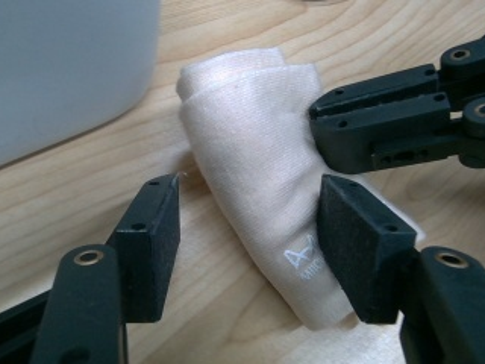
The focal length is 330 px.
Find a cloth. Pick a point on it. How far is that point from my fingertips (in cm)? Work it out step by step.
Where the fingertips would meet: at (246, 204), depth ≈ 11.4 cm
Cloth: at (246, 137), depth ≈ 9.8 cm
Ahead = object depth − fingertip depth = 9.8 − 11.4 = -1.6 cm
Right of the fingertips ≈ -0.1 cm
Down from the fingertips ≈ -2.1 cm
Distance = √(ahead² + right² + down²) = √((-1.6)² + (-0.1)² + (-2.1)²) = 2.6 cm
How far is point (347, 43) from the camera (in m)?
0.187
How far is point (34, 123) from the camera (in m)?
0.104
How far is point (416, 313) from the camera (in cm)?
6.2
